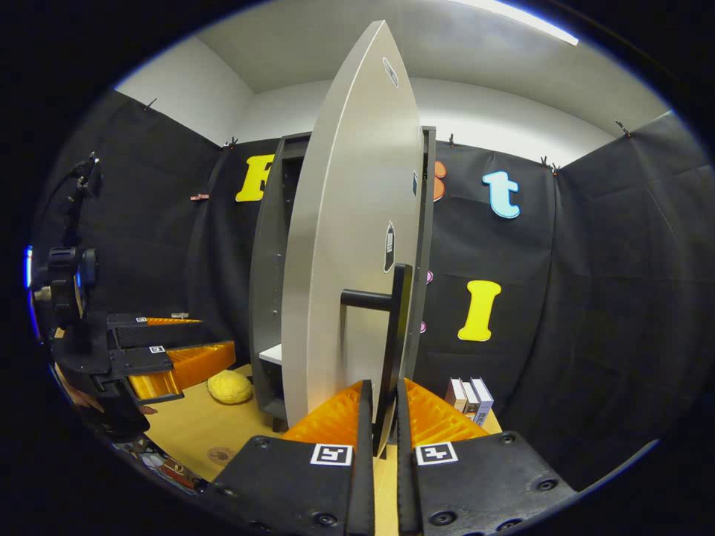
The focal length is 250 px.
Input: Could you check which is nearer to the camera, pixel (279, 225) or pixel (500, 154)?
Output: pixel (279, 225)
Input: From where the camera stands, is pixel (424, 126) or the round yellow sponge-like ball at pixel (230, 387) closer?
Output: pixel (424, 126)
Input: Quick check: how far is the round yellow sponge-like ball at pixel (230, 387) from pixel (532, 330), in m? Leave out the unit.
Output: 1.199
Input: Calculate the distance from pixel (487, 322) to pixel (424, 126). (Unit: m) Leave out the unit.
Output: 0.842
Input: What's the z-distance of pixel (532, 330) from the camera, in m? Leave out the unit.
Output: 0.800
